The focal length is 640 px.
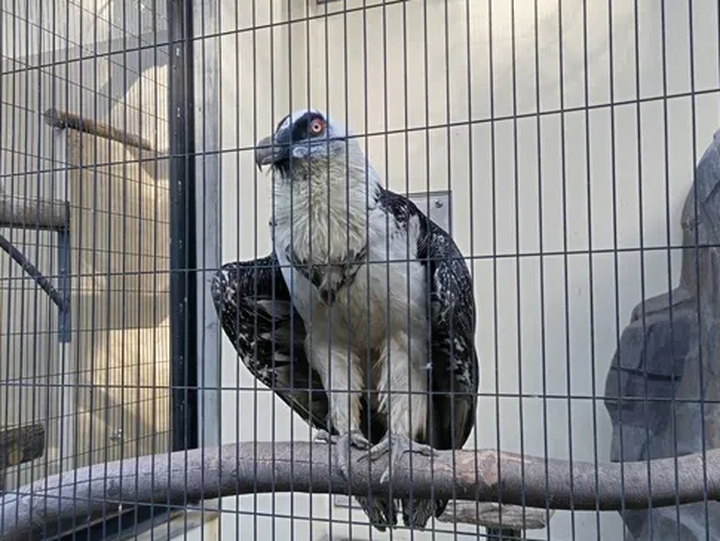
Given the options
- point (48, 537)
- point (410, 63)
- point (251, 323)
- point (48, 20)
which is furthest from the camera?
point (410, 63)

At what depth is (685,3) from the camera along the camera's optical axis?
11.3 feet

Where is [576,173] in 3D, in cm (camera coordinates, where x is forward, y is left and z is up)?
(352, -119, 53)

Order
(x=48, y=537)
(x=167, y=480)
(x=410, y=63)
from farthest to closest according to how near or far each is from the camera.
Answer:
1. (x=410, y=63)
2. (x=48, y=537)
3. (x=167, y=480)

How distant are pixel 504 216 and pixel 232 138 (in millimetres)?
1585

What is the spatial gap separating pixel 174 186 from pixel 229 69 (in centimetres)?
85

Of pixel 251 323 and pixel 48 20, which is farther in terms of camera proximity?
pixel 48 20

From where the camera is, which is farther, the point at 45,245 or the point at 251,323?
the point at 45,245

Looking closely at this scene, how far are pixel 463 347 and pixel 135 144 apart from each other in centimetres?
201

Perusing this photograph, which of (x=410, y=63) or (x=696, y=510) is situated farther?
(x=410, y=63)

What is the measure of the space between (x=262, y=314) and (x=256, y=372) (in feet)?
0.77

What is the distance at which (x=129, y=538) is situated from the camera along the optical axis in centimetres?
287

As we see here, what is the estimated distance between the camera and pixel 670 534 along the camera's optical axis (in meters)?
2.86

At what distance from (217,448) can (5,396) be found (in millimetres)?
1363

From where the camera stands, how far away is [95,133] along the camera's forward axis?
2.92 meters

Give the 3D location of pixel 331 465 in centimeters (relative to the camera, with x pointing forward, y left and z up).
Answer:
(179, 8, -55)

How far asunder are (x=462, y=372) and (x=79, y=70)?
2297 millimetres

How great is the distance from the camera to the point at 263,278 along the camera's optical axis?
2.16 meters

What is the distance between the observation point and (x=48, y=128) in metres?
2.89

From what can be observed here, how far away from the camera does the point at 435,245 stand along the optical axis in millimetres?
2018

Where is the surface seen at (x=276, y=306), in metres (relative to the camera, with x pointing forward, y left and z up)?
(2.17, 0.28, -0.12)

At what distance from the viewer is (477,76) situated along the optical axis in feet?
13.0

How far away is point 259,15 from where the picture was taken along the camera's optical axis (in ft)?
12.3
